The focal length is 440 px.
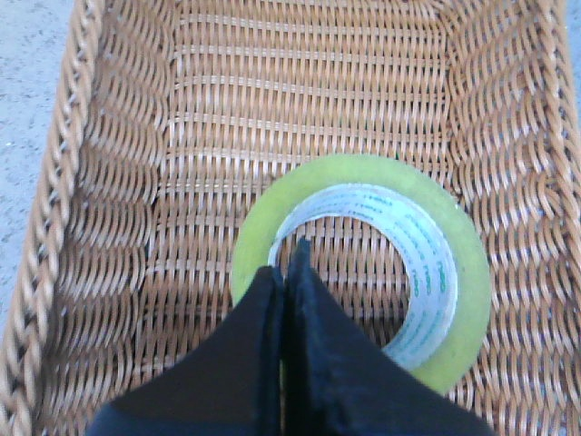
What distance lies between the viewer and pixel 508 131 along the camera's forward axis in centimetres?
23.6

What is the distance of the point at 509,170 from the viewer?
9.10 inches

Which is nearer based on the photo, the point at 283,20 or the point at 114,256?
the point at 114,256

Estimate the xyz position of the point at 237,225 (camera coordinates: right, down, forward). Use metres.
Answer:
(-0.029, 0.015, 0.243)

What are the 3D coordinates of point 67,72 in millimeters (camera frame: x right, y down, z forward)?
(-100, -56, 202)

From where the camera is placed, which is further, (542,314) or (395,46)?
(395,46)

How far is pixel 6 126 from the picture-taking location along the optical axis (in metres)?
0.259

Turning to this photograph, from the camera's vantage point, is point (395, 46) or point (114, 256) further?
point (395, 46)

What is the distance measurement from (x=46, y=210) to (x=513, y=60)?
23.9 centimetres

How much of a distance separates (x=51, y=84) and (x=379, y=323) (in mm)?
235

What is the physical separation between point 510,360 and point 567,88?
136 millimetres

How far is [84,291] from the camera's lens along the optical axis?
7.66 inches

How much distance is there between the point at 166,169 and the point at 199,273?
0.201ft

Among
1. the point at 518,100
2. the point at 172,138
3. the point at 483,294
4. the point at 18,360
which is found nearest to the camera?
the point at 18,360

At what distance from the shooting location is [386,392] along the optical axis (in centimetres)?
6.4

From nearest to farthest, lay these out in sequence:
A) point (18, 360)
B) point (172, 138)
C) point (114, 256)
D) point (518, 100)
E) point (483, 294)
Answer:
point (18, 360) → point (483, 294) → point (114, 256) → point (518, 100) → point (172, 138)

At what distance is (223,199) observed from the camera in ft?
0.817

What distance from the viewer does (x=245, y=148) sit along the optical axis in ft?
0.847

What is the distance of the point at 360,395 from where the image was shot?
0.063 metres

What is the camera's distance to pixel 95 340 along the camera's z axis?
19.9 cm

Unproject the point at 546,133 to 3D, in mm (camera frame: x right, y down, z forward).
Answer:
(124, -31, 218)

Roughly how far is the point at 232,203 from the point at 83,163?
8.0 cm

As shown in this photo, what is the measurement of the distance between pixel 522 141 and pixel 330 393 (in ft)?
0.672
